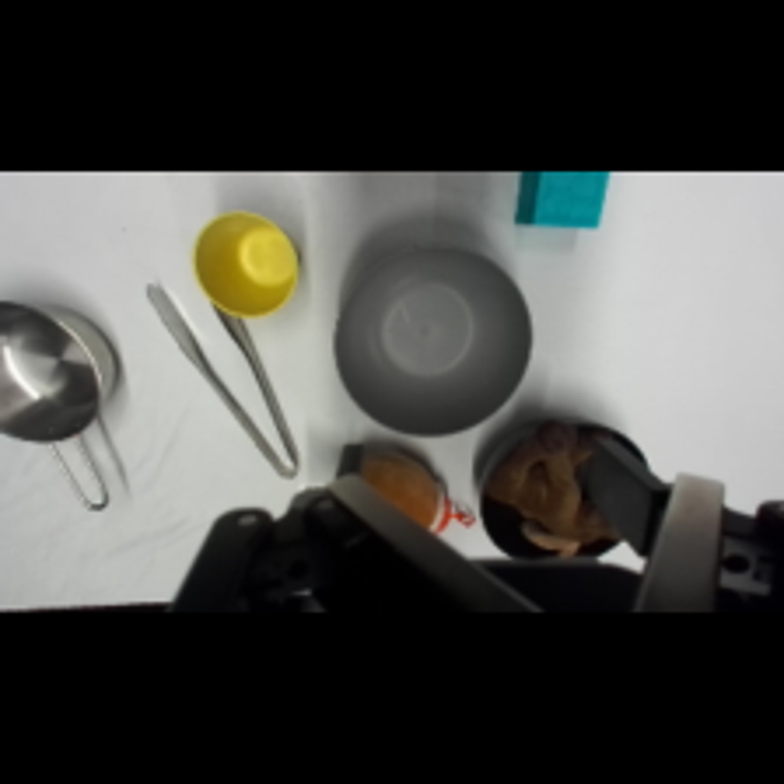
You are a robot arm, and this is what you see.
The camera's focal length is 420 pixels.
- Estimate the camera-relative 3D coordinates of the small yellow cup. Units: meters. Axes: x right, y down, z forward.
= -0.136, -0.124, 0.394
- in camera coordinates (x right, y down, z forward), what is the position of the orange toy? use meters.
= 0.014, 0.090, 0.418
- With axes x right, y down, z forward, give the vector in meters that goes from the camera to the handle.
= -0.345, 0.085, 0.469
